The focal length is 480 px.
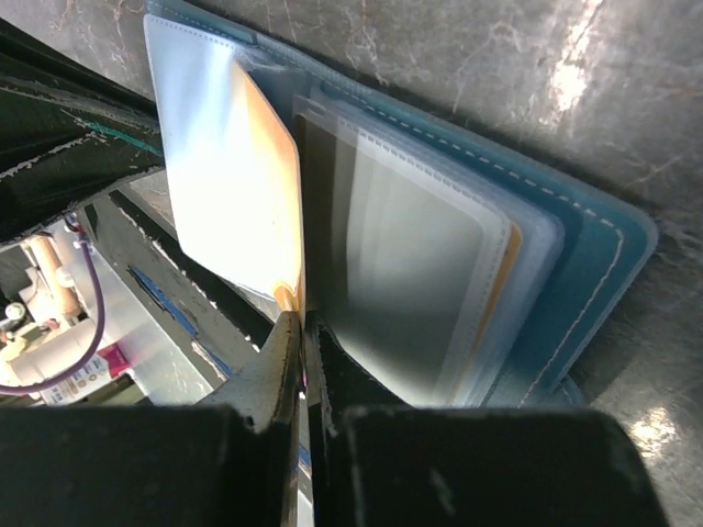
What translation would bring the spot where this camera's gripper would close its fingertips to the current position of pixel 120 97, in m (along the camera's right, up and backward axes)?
(-0.067, 0.076, -0.011)

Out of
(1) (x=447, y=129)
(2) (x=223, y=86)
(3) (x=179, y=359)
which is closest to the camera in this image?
(1) (x=447, y=129)

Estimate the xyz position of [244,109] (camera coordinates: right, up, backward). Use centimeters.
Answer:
(-3.1, 4.4, -13.3)

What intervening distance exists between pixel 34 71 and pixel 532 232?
0.142 metres

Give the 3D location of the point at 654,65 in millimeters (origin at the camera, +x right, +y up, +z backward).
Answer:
(41, 27, -68)

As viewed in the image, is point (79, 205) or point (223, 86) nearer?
point (223, 86)

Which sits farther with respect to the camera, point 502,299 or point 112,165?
point 112,165

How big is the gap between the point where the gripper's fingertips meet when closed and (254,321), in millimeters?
105

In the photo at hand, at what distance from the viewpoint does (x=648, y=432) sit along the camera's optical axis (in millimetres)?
97

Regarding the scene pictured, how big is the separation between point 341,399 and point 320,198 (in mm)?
64

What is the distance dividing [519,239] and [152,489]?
77 millimetres

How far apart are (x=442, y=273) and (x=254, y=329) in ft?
0.520

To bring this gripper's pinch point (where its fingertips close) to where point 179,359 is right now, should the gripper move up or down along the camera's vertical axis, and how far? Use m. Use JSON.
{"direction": "down", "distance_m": 0.066}

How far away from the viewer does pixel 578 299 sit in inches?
3.60

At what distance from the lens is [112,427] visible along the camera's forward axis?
1.25 inches

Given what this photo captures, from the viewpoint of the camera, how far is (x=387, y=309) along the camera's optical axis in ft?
0.423

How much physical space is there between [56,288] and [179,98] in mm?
905

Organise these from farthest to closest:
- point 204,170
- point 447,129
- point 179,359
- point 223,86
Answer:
1. point 179,359
2. point 204,170
3. point 223,86
4. point 447,129

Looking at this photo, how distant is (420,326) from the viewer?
12.3cm

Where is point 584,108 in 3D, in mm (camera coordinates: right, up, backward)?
(36, 24, -77)

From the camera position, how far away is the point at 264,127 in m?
0.128

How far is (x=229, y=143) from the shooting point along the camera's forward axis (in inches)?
5.71

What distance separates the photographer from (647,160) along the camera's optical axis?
2.93 inches

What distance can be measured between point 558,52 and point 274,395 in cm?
7.1

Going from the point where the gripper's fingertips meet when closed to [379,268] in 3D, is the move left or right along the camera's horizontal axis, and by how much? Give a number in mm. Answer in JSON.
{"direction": "right", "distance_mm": 22}

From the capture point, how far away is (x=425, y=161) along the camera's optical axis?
0.097 meters

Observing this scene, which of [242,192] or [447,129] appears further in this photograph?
[242,192]
